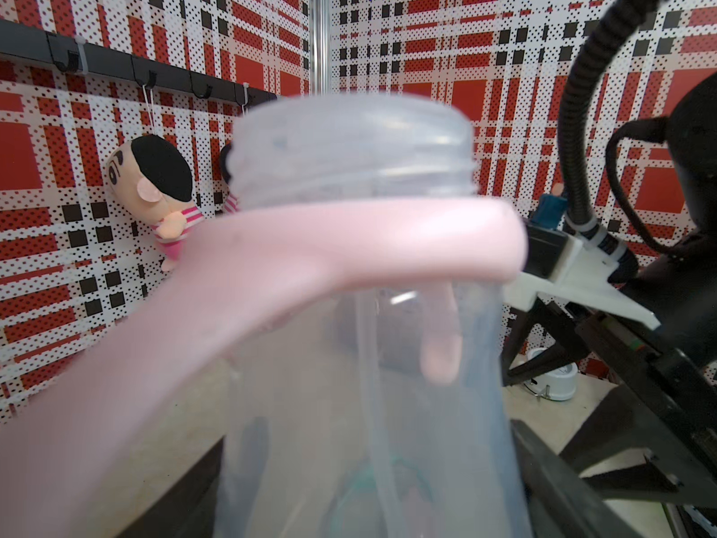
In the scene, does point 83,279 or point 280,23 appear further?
point 280,23

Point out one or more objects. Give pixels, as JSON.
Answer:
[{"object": "fitted pink handle ring", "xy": [362, 242]}]

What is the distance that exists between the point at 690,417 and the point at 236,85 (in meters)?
0.663

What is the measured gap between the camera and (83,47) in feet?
1.216

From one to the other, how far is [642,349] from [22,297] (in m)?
0.630

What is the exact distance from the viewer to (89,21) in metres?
0.400

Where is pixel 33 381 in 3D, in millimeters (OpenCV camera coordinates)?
(-443, 144, 446)

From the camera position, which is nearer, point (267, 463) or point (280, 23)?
point (267, 463)

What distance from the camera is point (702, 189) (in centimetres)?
12.5

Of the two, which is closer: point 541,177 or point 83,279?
point 83,279

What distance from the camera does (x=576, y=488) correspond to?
0.207 ft

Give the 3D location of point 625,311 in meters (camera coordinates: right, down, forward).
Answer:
(0.135, 0.020, 0.144)

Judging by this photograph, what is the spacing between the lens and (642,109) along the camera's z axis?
18.76 inches

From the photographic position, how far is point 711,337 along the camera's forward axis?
133 millimetres

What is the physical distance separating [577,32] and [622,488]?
0.649 metres

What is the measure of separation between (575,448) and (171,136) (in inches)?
24.68

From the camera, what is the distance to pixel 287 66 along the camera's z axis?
0.677 m

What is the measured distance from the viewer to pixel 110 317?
50.7 centimetres
